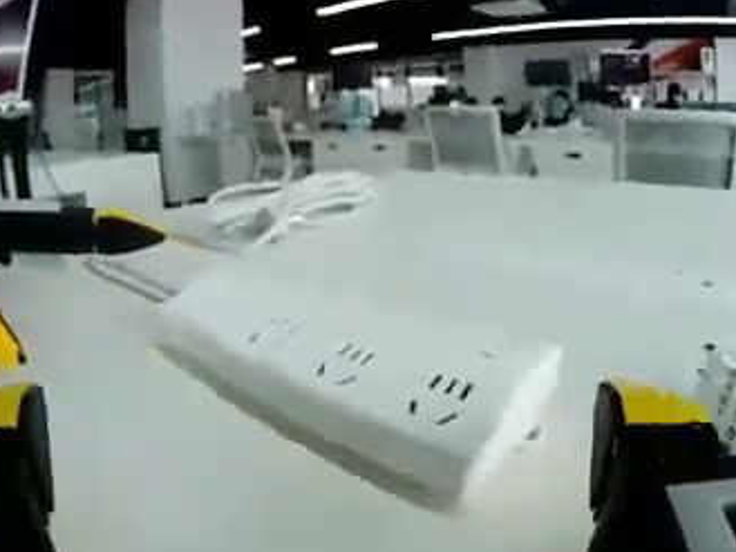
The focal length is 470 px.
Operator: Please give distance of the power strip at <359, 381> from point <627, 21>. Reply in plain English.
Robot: It comes to 5334 millimeters.
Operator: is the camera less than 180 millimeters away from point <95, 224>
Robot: No
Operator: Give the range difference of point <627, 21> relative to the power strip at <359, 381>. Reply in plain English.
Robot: Something like 3732 millimeters.
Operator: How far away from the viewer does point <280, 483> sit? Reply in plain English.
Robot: 170 millimeters.
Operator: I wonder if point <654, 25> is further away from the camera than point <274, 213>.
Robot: Yes
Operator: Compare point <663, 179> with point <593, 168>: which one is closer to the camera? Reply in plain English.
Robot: Point <663, 179> sits closer.
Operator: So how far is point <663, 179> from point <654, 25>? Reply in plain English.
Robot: Around 4043 millimeters.
